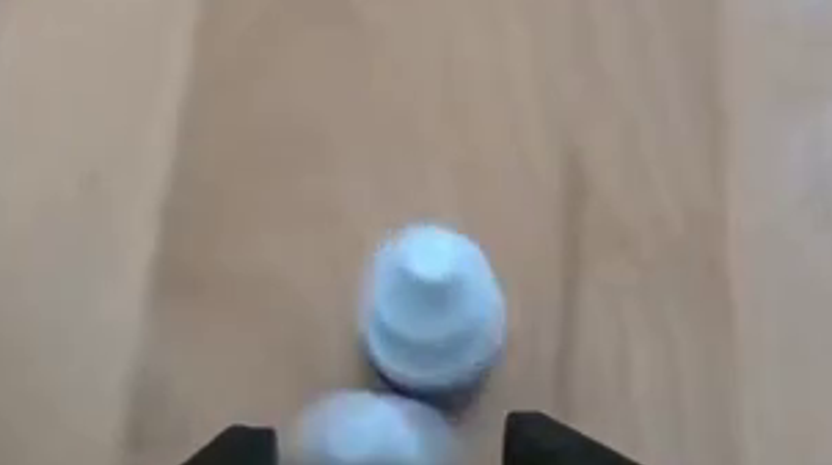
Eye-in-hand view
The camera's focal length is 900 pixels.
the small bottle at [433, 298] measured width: 1.8 centimeters
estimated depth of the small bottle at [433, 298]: 9.9 centimeters
